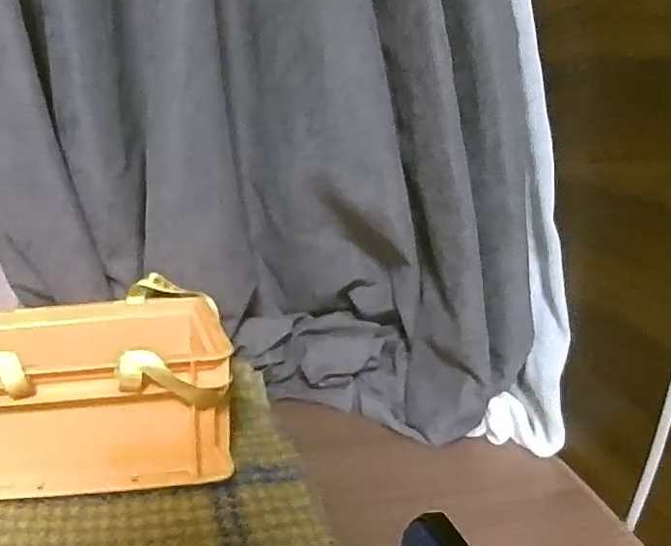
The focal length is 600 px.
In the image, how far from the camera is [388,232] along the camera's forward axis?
66.6 cm

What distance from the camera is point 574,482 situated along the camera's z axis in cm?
59.9

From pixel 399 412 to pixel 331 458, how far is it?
12.4 centimetres

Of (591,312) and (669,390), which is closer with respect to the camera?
(669,390)

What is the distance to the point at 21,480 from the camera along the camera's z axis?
484 millimetres

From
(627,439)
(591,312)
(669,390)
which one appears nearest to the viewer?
(669,390)

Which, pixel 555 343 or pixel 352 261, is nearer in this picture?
pixel 555 343

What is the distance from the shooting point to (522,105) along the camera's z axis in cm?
61.6

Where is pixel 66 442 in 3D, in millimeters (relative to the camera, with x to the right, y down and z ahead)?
(-244, 154, 489)

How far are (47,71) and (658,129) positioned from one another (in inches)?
25.13

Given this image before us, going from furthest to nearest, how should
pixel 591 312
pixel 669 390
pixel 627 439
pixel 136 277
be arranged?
pixel 136 277 → pixel 591 312 → pixel 627 439 → pixel 669 390

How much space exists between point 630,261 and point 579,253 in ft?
0.262

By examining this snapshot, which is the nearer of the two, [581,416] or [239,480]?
[239,480]

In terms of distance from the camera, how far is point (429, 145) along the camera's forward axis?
0.601 metres

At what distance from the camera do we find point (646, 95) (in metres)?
0.505

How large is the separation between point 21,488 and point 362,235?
1.538 feet

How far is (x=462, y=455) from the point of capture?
0.647 metres

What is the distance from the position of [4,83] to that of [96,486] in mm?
445

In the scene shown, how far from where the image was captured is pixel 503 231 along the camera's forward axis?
61.2 cm

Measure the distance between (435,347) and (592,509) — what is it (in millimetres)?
256

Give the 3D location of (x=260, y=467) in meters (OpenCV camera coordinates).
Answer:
(-0.074, 0.200, 0.588)

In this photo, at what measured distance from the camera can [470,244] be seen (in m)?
0.599

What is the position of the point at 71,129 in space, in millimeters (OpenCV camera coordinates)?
(-286, -170, 609)
